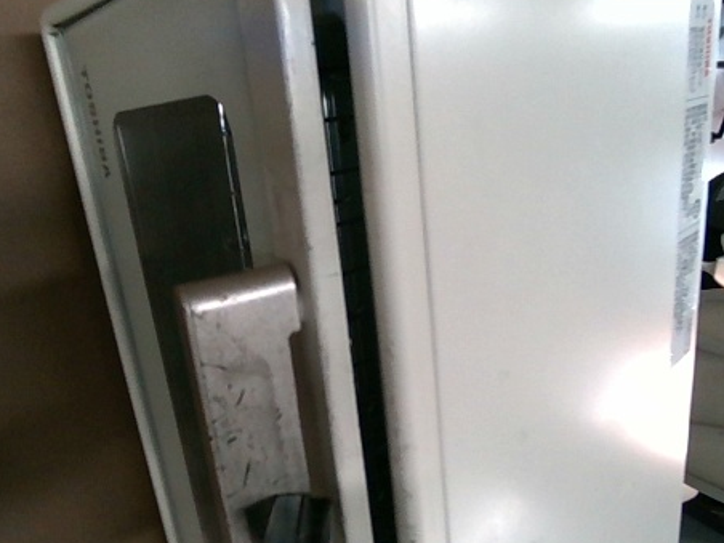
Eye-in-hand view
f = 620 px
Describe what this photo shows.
A close, tilted view shows a white Toshiba appliance with a dark window in its front door and a scratched metal handle. A dark gap runs between the door and the body, and bright light reflects off the smooth white casing. A plain brown area fills the left side of the view.
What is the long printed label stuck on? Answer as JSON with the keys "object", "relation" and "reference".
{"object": "printed label", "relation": "on", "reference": "white appliance body"}
Depth estimate for the spot at column 628, row 127, please. Answer in centimeters. Number only.
20.8
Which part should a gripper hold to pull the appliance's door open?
The scratched metal handle
